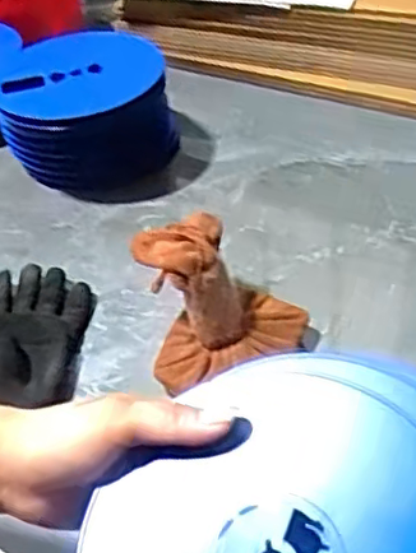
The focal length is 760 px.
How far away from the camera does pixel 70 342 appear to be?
60.8 cm

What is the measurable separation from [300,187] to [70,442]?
1.543 ft

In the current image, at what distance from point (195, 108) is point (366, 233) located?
1.096 ft

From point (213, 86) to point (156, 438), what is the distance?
0.679 m

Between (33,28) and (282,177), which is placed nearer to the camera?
(282,177)

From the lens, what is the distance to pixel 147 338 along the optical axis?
0.622m

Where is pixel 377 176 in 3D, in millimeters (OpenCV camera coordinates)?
(165, -98, 752)

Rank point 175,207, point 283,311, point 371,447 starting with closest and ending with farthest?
1. point 371,447
2. point 283,311
3. point 175,207

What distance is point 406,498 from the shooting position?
1.094ft

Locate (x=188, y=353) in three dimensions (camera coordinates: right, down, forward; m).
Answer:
(-0.015, 0.059, 0.579)

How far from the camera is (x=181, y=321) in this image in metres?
0.599

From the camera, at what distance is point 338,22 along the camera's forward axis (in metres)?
0.818

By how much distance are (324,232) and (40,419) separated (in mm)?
405

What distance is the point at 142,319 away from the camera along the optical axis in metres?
0.634

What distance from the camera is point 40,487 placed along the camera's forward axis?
1.169 ft

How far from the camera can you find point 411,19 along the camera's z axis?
80.0cm

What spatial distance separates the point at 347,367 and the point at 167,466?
0.098 metres

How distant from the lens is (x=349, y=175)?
2.525 feet

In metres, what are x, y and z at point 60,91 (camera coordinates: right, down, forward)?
(-0.146, -0.183, 0.742)

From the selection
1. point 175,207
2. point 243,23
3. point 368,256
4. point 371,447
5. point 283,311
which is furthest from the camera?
point 243,23

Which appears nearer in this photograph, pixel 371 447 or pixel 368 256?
pixel 371 447

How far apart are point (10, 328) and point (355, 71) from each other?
1.610 feet
